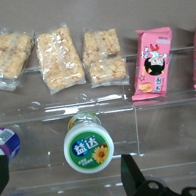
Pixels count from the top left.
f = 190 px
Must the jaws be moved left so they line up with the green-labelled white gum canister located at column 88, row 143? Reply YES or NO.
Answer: NO
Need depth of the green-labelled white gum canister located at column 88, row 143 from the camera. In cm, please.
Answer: 20.9 cm
